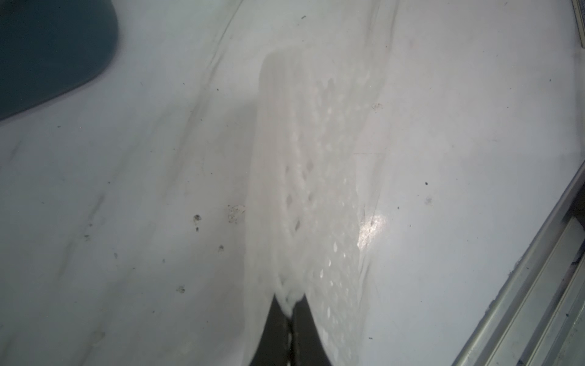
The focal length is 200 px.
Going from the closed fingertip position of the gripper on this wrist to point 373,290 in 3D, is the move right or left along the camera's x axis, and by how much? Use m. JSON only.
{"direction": "right", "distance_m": 0.059}

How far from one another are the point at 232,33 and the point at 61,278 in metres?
0.18

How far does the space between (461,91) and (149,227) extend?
0.28 meters

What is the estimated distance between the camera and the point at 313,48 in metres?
0.17

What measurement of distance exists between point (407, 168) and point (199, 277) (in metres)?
0.17

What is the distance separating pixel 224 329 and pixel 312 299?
5.7cm

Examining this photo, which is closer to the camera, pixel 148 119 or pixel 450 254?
pixel 148 119

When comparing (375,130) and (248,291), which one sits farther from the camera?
(375,130)

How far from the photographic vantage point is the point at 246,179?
0.14 m

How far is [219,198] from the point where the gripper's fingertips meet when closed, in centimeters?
7.1

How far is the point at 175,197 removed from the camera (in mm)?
128

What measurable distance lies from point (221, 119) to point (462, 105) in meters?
0.22

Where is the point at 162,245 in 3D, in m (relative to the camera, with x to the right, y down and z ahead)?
(-0.076, 0.038, 0.123)

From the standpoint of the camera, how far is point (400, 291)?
0.492 feet

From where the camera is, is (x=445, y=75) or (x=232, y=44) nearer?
(x=232, y=44)

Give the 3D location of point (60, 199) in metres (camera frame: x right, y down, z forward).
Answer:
(-0.130, 0.011, 0.115)

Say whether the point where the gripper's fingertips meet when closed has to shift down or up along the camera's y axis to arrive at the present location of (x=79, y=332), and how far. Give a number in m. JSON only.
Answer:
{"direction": "down", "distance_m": 0.027}

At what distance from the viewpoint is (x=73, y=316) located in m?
0.11

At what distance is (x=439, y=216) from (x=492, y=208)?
0.191 ft

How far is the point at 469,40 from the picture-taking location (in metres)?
0.21

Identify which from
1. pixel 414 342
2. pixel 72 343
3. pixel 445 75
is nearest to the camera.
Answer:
pixel 72 343

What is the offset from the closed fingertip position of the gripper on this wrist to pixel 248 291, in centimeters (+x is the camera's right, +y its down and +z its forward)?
(-2.6, 1.6, 3.3)

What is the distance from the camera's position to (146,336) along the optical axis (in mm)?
114

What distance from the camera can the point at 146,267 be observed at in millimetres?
119

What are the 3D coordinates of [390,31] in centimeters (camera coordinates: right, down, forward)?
(9.2, -12.5, 18.7)

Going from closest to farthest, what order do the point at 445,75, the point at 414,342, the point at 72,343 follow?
the point at 72,343, the point at 414,342, the point at 445,75

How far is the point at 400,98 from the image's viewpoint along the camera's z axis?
0.18m
